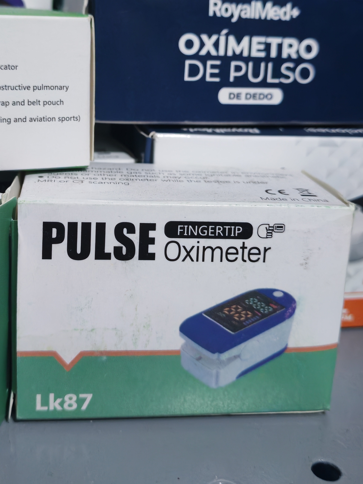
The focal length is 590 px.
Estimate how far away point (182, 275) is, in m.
0.162
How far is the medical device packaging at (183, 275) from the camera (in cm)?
18.3
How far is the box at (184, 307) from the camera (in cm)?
18.3
